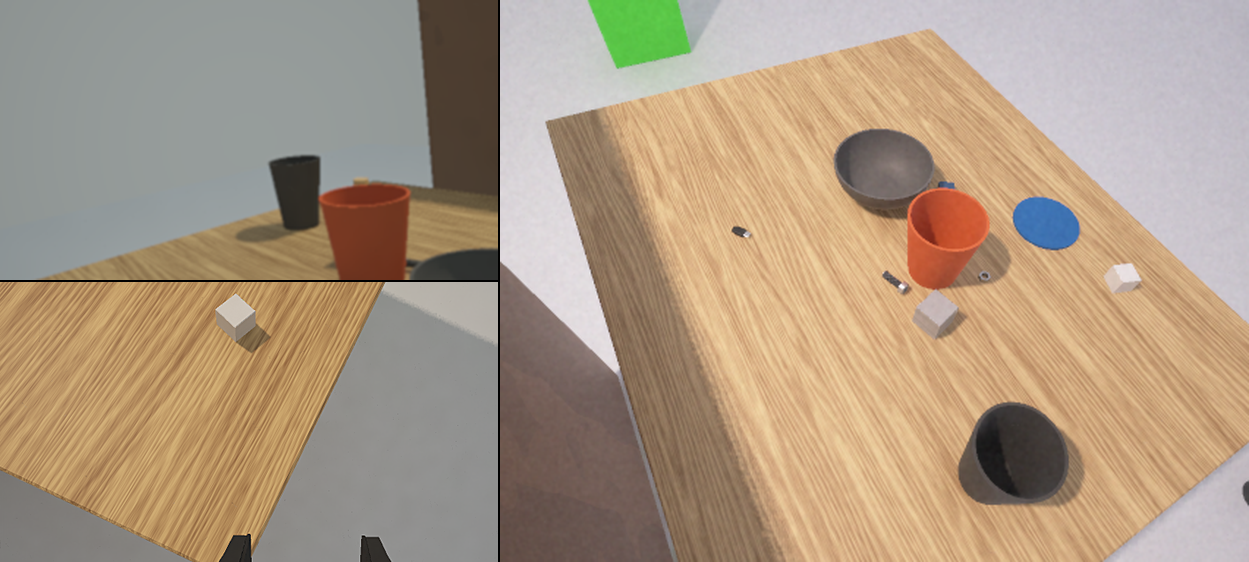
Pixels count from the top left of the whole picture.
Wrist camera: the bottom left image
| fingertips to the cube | 6.6cm to the left / 5.5cm up / 32.4cm forward |
